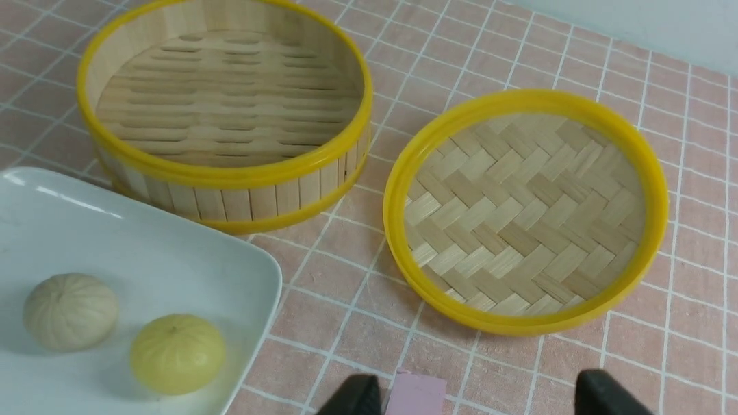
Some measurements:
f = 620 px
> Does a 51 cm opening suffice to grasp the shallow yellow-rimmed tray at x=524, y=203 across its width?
yes
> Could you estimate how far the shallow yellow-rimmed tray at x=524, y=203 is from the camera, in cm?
about 52.8 cm
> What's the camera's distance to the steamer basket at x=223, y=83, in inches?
about 21.7 in
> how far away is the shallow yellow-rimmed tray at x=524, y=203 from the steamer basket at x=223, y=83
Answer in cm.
about 28.5 cm
